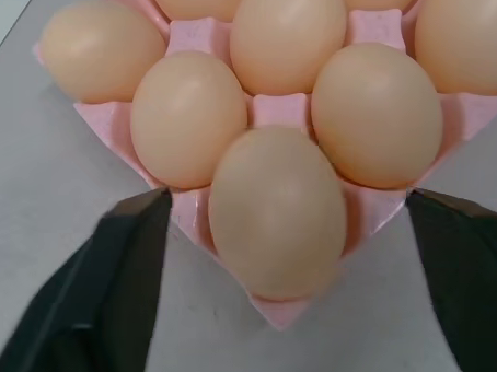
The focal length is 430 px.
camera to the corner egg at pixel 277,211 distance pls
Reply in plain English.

The camera is 10.2 cm from the corner egg at pixel 277,211.

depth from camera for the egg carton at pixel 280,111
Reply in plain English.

The egg carton at pixel 280,111 sits about 13.3 cm away.

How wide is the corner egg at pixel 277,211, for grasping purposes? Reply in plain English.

Best guess: 3.6 cm.

